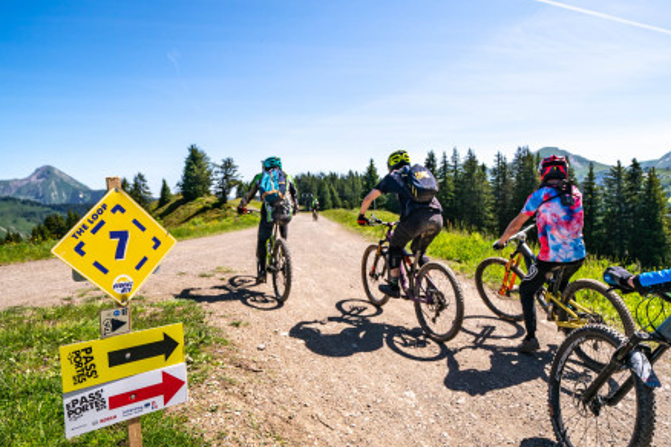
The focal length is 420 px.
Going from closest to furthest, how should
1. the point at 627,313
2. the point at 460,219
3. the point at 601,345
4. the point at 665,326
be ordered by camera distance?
the point at 665,326 < the point at 601,345 < the point at 627,313 < the point at 460,219

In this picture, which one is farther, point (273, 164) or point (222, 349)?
point (273, 164)

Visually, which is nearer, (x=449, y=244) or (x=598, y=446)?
(x=598, y=446)

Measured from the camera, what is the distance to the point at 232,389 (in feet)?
17.2

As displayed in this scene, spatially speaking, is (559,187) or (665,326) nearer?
(665,326)

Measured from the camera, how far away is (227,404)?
4.87m

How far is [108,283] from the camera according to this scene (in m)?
3.68

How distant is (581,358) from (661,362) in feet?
11.0

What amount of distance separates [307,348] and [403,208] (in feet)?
9.99

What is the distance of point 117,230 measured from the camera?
3.76 meters

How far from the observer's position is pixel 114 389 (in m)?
3.40

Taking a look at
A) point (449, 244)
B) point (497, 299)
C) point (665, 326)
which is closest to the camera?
point (665, 326)

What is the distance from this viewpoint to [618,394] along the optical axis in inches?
151

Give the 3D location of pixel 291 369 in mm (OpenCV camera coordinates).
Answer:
(-594, 2155, 6055)

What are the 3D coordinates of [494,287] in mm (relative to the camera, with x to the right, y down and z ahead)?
(3445, 1400, 8694)

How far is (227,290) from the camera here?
10184 millimetres

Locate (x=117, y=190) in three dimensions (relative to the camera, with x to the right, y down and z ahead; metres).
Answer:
(-1.93, -0.28, 3.87)

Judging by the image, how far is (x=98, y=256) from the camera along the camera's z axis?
3.69m

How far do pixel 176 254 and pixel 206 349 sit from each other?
36.8 feet

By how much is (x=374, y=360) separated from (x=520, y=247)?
3341 millimetres

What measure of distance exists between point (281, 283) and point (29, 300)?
5.56 m

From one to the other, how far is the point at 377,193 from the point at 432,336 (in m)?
2.79

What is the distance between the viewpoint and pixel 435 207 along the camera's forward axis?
25.1ft
